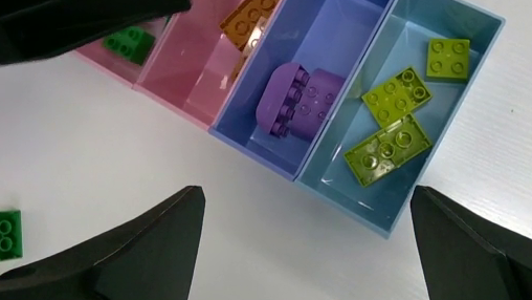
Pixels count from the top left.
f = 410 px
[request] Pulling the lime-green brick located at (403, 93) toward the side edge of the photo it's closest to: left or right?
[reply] right
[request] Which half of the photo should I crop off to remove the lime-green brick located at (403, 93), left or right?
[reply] right
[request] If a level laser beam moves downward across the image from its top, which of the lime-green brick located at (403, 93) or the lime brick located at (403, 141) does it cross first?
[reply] the lime-green brick
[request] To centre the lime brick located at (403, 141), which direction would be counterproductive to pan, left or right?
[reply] left
